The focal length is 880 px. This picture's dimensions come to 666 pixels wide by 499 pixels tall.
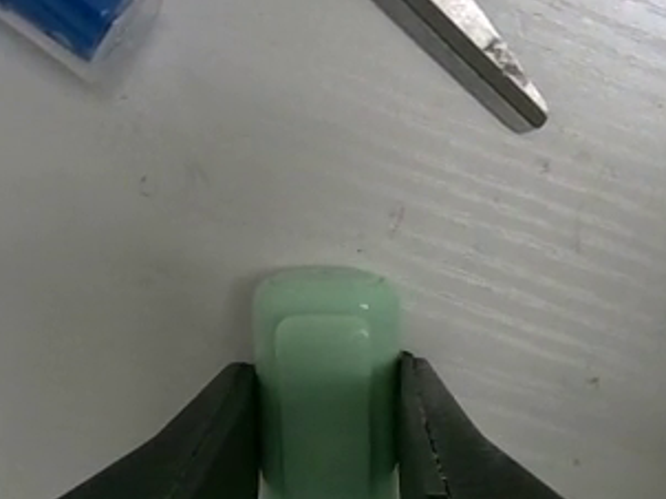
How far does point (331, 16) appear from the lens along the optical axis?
14.0 centimetres

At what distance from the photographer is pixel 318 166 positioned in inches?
5.69

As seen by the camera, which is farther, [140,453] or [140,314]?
[140,314]

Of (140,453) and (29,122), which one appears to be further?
(29,122)

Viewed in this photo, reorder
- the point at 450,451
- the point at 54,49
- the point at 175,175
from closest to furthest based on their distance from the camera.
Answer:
the point at 450,451, the point at 54,49, the point at 175,175

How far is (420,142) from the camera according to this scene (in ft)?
0.469

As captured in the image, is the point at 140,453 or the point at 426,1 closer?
the point at 140,453

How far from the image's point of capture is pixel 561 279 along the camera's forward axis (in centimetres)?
14.7

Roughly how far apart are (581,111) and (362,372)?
0.055 metres

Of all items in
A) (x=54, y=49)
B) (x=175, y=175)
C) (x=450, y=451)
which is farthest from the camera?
(x=175, y=175)

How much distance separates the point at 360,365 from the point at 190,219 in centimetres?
3.8

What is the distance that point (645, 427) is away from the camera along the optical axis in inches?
5.97

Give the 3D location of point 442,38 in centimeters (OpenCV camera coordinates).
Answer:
(1.7, -3.3, 13.8)

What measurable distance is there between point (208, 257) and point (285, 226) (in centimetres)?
1.4

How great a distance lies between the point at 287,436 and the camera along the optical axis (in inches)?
5.37

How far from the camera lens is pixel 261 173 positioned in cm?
14.5

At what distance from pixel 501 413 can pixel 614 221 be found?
1.52 inches

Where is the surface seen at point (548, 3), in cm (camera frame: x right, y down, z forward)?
(3.4, -3.9, 13.8)

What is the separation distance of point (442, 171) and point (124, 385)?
0.066 meters

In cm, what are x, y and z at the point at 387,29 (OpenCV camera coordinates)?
(0.9, -3.5, 14.0)

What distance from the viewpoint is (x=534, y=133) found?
0.466 feet

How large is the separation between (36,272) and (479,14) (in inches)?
3.34

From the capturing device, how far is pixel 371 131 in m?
0.143
